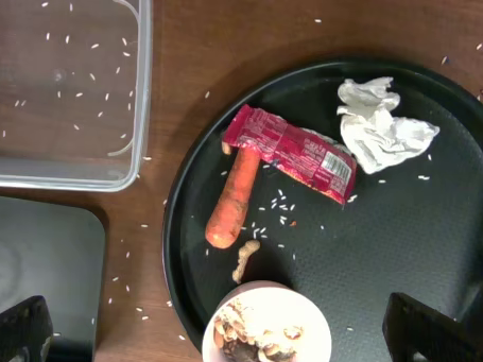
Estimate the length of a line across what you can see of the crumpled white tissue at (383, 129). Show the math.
Real size ≈ 9.9 cm
Edges: (340, 84), (410, 158)
Apparent size = sqrt((410 - 340)^2 + (158 - 84)^2) = 102 px
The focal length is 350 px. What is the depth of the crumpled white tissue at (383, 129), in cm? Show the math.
Distance = focal length * real size / apparent size = 350 * 9.9 / 102 = 34.0 cm
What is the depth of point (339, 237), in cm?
35.2
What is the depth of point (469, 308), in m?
0.363
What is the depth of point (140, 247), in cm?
35.2
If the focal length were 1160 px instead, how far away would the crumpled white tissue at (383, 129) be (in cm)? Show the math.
Distance = focal length * real size / apparent size = 1160 * 9.9 / 102 = 112.6 cm
